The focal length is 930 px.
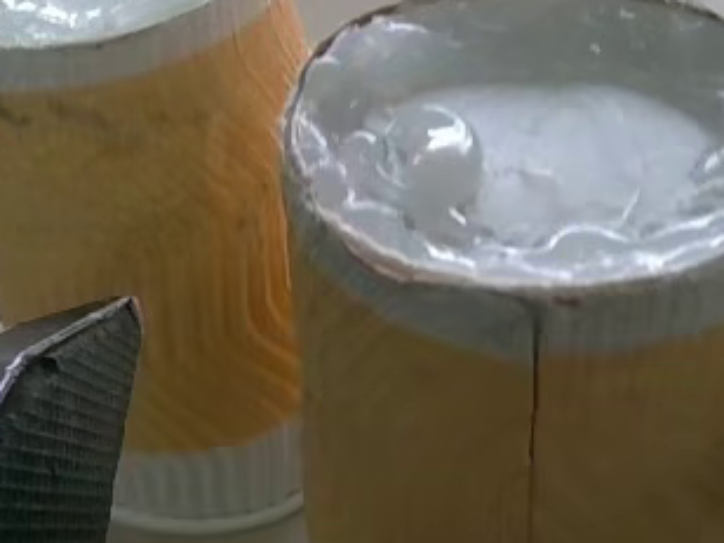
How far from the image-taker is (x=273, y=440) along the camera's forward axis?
5.73 inches

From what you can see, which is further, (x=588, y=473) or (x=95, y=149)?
(x=95, y=149)

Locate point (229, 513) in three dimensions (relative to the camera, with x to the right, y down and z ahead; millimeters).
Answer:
(-21, 38, 150)

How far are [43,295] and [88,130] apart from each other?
0.092 feet

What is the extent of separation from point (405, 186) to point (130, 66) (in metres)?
0.049

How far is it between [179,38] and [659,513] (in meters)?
0.074

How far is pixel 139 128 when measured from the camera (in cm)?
11.4

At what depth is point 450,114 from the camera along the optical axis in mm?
84

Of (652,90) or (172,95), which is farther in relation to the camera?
(172,95)

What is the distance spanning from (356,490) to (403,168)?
0.106ft

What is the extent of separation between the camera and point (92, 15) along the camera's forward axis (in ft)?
0.377

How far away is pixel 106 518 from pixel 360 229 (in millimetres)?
44

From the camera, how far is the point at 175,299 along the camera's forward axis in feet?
0.419

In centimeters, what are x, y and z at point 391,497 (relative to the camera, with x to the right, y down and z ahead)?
(0.3, 2.1, 8.7)

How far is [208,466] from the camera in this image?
0.144 metres

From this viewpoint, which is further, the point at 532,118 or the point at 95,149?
the point at 95,149

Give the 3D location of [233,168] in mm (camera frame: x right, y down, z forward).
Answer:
(-17, -14, 122)

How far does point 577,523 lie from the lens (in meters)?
0.080

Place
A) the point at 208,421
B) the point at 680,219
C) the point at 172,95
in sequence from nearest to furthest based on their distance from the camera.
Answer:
the point at 680,219, the point at 172,95, the point at 208,421

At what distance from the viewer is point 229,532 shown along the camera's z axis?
0.150 metres

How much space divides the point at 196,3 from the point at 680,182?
2.49 inches

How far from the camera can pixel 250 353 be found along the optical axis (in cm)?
13.6

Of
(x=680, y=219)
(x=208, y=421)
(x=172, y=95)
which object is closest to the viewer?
(x=680, y=219)
